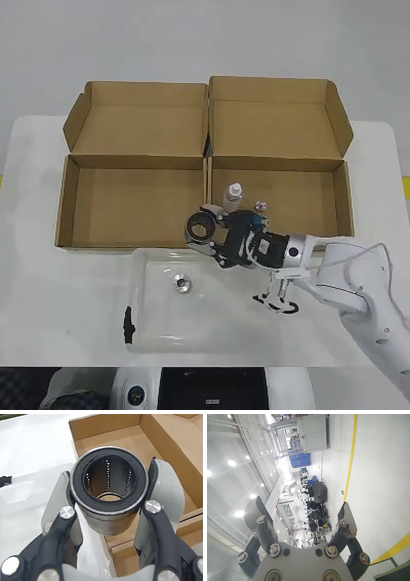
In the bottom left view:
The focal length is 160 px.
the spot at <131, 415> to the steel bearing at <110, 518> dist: 40.8 centimetres
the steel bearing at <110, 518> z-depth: 10.5 centimetres
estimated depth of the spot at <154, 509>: 8.9 centimetres
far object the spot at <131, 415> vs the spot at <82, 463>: the spot at <131, 415>
